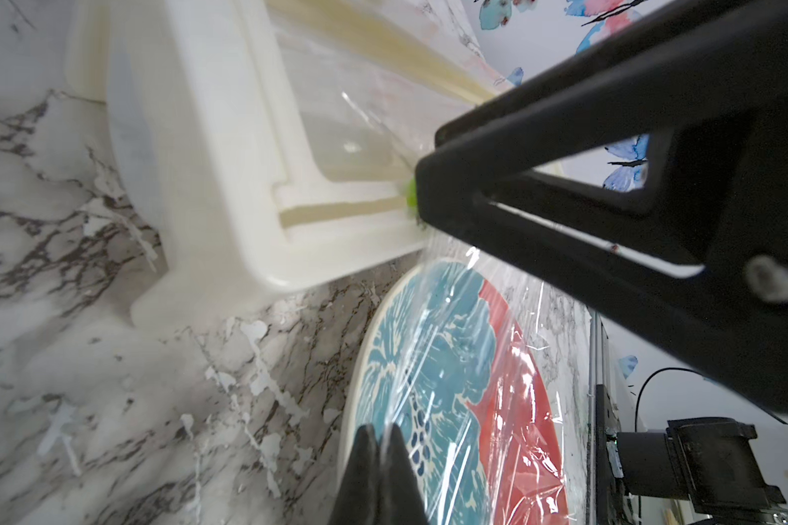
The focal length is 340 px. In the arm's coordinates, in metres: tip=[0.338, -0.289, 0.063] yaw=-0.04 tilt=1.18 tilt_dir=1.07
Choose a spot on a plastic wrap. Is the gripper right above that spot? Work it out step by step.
Plastic wrap: at (457, 344)
Going straight down, the gripper lands at: (273, 439)
Offset right in the image ≈ 0.106 m
Offset up in the image ≈ 0.047 m
Image right, in the arm's axes = (cos(yaw), sin(yaw)) = (cos(-0.04), sin(-0.04)) = (0.999, -0.040)
Image up, in the arm's axes = (-sin(yaw), cos(yaw)) = (0.040, 0.999)
Move = offset right × image right + offset up × image up = 0.106 × (0.999, -0.040) + 0.047 × (0.040, 0.999) = (0.108, 0.043) m
New position = tip + move = (0.338, -0.289) + (0.108, 0.043) = (0.446, -0.246) m
Distance to move = √(0.108² + 0.043²) = 0.116 m
Lined up (within 0.02 m)? 0.116 ≥ 0.02, so no
